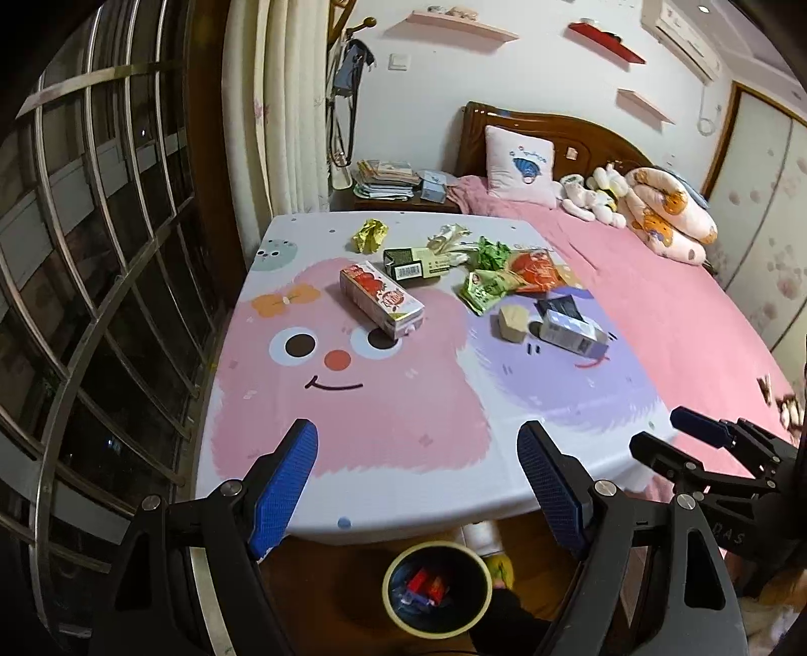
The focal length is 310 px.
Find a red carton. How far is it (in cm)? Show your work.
Position in the image: (381, 301)
Opposite edges: (366, 314), (394, 281)
Size in pixels = sqrt((394 - 366)**2 + (314 - 281)**2) = 43 px
Actual size ~ 6.3 cm
Distance = focal length * actual size / size in pixels = 310 * 6.3 / 43 = 45.4 cm
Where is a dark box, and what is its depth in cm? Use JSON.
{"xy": [412, 263], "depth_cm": 48.2}
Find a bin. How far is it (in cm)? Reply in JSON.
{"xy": [436, 587], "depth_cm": 63.7}
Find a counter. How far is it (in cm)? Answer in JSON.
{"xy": [353, 429], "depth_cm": 33.2}
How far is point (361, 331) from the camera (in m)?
0.44
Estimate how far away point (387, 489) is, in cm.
29.0
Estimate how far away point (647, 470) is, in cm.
41.4
